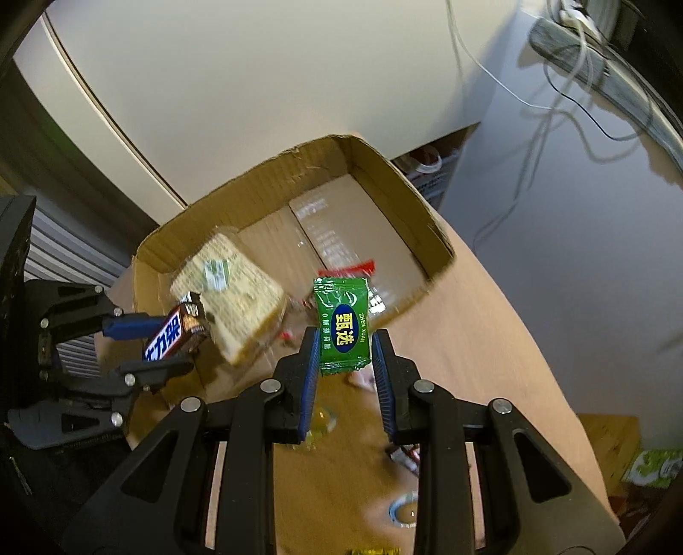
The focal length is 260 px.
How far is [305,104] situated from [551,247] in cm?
61.5

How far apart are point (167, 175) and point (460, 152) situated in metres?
0.681

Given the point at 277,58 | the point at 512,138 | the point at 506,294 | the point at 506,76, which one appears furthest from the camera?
the point at 506,294

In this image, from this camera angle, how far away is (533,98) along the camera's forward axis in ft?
1.080

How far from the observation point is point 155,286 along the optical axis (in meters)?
0.224

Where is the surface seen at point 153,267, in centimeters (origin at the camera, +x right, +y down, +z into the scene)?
(-20.4, -0.3, 23.2)

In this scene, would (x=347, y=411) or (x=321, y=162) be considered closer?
(x=347, y=411)

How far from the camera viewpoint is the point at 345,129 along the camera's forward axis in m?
0.339

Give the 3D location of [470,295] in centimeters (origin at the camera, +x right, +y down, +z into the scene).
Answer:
(12.0, 2.4, 22.6)

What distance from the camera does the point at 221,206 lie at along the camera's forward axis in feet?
0.770

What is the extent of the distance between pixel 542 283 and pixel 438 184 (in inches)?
16.49

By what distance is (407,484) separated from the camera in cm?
17.0

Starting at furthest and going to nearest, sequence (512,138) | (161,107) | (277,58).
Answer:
(512,138), (277,58), (161,107)

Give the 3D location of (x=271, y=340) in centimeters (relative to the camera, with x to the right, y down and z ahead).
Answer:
(-6.3, 6.2, 22.2)

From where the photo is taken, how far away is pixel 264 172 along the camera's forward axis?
0.233 metres

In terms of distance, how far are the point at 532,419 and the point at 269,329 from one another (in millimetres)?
263

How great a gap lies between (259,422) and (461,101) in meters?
0.566

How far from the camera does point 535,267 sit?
22.70 inches

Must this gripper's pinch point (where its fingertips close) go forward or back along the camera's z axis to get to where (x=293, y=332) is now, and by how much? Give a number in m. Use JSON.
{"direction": "forward", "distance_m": 0.096}

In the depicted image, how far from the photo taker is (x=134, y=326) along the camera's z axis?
133 millimetres

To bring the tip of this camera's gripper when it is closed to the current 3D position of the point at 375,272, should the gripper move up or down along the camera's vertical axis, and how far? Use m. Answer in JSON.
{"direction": "up", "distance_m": 0.034}

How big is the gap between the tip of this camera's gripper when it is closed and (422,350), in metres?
0.113

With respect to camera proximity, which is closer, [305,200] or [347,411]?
[347,411]

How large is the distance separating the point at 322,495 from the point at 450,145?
0.748 m

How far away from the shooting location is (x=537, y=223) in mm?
508

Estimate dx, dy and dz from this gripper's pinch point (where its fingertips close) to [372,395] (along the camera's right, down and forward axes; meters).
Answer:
(0.024, 0.070, 0.074)

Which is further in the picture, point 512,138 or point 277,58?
point 512,138
